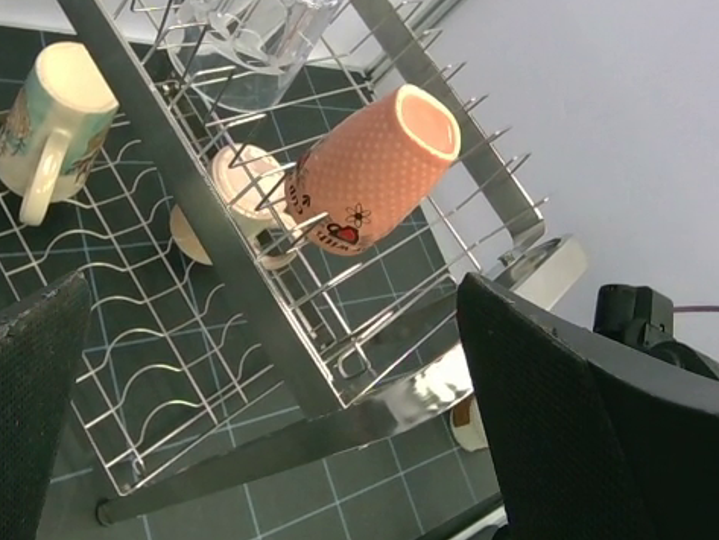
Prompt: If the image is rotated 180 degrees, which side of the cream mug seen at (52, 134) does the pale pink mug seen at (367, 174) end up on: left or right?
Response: left

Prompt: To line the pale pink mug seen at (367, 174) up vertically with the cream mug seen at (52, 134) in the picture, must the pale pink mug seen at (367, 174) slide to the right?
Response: no

